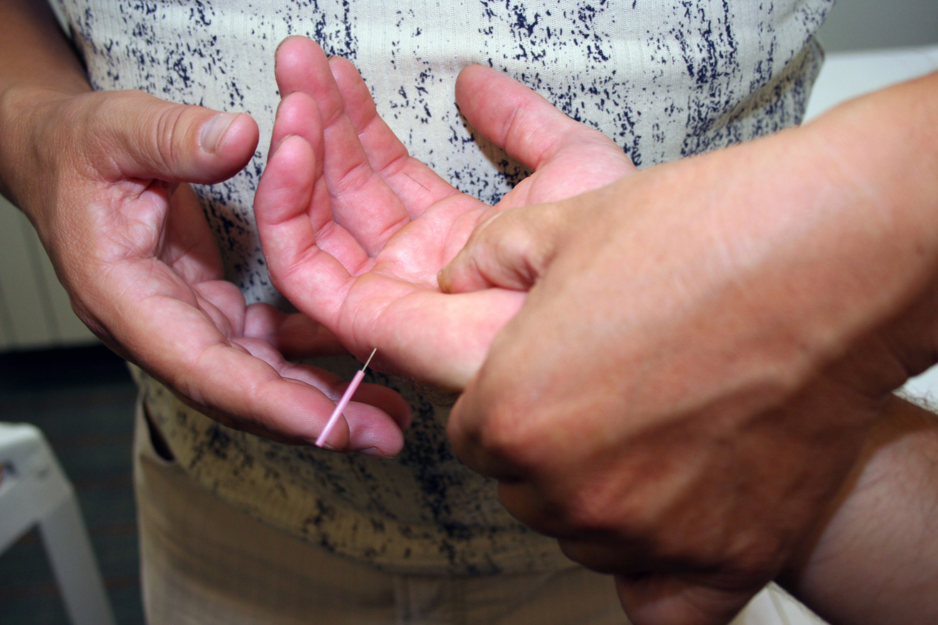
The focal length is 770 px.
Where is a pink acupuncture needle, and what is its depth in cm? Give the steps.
Position in the image: (343, 402)
Endpoints: (317, 446), (376, 347)
Size in the image = sqrt((376 - 317)^2 + (446 - 347)^2) = 115 px
True size: about 4.1 cm
Depth = focal length * true size / size in the image = 770 * 4.1 / 115 = 27.5 cm
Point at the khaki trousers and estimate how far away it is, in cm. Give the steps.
Position in the image: (317, 580)
Endpoints: (143, 542), (786, 622)
Size in the image = sqrt((786 - 143)^2 + (622 - 542)^2) = 648 px
True size: about 32.9 cm
Depth = focal length * true size / size in the image = 770 * 32.9 / 648 = 39.1 cm
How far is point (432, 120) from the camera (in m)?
0.298
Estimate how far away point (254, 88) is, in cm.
29.0
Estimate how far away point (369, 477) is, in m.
0.340
